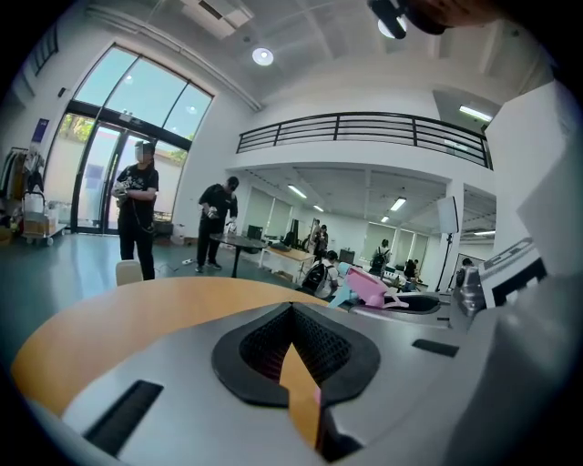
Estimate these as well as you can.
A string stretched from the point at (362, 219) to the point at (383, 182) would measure 3.14 m.
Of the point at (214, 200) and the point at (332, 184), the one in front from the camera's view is the point at (214, 200).
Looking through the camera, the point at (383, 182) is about 2.30 m away.
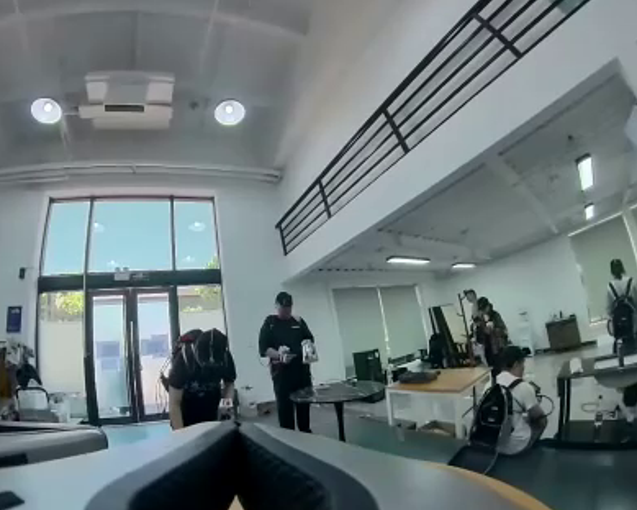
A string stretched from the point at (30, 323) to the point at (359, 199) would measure 4.68 m.
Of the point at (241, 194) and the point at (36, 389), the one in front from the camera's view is the point at (36, 389).
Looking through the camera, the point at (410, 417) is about 2.74 m away.
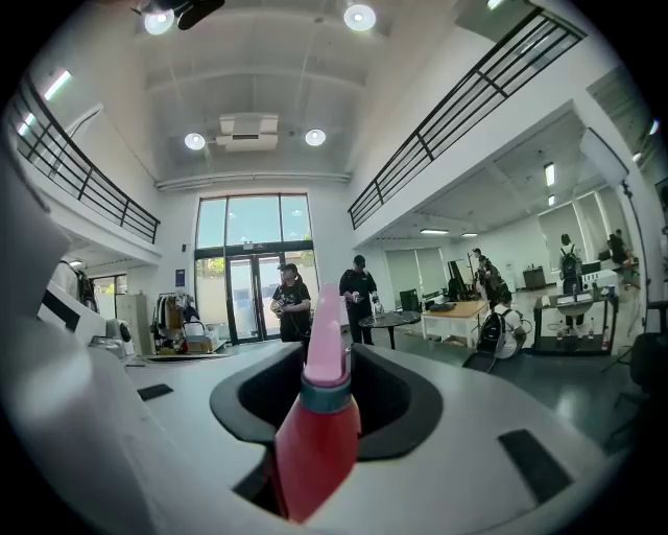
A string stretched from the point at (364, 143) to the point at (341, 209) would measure 1.77 m.
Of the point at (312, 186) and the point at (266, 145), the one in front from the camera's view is the point at (266, 145).
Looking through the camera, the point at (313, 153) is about 3.94 m away.
